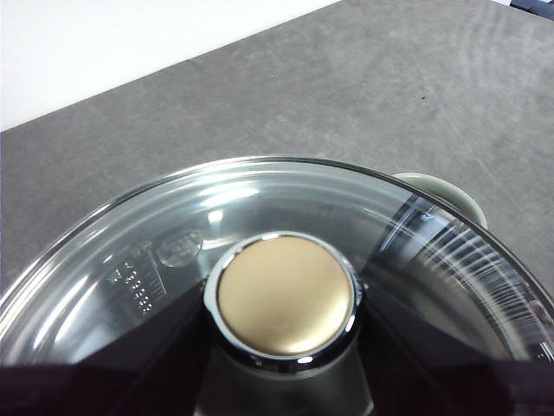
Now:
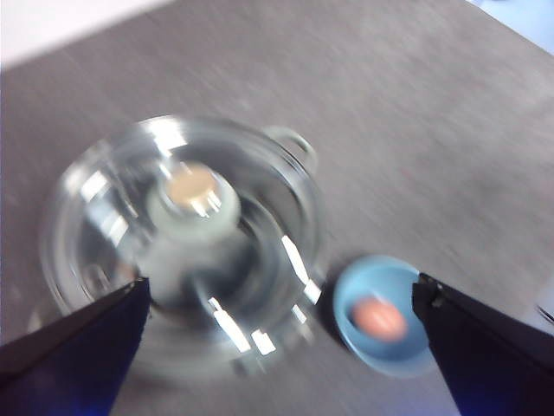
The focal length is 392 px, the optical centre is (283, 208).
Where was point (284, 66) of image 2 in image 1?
[365, 109]
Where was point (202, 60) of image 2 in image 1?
[259, 107]
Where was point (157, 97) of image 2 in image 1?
[201, 152]
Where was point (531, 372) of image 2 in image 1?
on the gripper
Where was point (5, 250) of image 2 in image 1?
out of view
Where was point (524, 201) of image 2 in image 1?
out of view
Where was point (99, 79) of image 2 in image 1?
[125, 133]
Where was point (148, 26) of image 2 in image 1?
[191, 73]
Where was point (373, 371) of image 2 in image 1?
out of view
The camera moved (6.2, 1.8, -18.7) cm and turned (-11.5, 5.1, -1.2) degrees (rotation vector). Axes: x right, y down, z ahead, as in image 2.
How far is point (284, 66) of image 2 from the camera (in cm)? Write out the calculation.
In image 1: (365, 109)
Lens distortion: small
Corrected for the turn = (365, 109) rotated by (11.5, -5.1, 1.2) degrees = (337, 23)
Parallax in x = 337 - 284 = 53 px
Pixels from centre = 337 - 283 = 54 px
Depth = (focal length × move right - pixels from centre × move ahead) / parallax = (392 × 6.2 - 54 × (-18.7)) / 53 = (2430.4 - (-1009.8)) / 53 = 3440.2 / 53 = 64.9 cm
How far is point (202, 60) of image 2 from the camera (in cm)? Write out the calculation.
In image 1: (259, 107)
Lens distortion: small
Corrected for the turn = (259, 107) rotated by (11.5, -5.1, 1.2) degrees = (224, 15)
Parallax in y = 15 - 60 = -45 px
Pixels from centre = 15 - 208 = -193 px
Depth = (focal length × move down - pixels from centre × move ahead) / parallax = (392 × 1.8 - (-193) × (-18.7)) / (-45) = (705.6 - 3609.1) / (-45) = -2903.5 / (-45) = 64.5 cm
